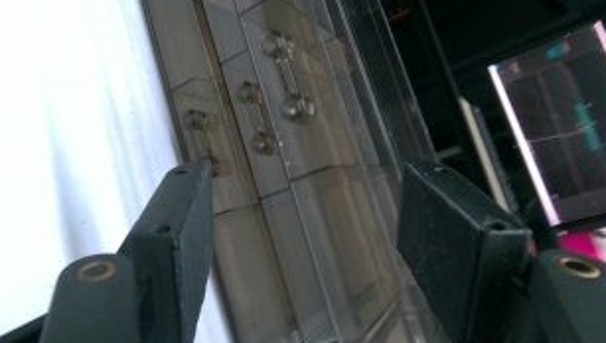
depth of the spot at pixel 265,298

0.205 m

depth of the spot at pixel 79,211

0.160 m

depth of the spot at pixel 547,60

1.392 m

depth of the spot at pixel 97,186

0.171 m

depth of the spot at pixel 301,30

0.188 m

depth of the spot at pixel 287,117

0.192 m

